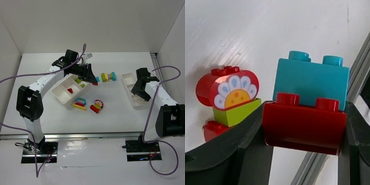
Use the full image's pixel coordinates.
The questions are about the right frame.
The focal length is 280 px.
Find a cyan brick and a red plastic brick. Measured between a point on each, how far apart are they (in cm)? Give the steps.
Cyan brick: pixel (311, 82), depth: about 12.1 cm
Red plastic brick: pixel (303, 126), depth: about 10.8 cm
Gap across the image: about 1.7 cm
Depth gap = 12.1 - 10.8 = 1.3 cm
Straight-line distance = sqrt(gap across the image^2 + depth gap^2) = sqrt(1.7^2 + 1.3^2) = 2.1 cm
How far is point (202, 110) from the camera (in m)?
0.31
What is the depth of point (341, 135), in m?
0.10
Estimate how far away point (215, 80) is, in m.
0.29
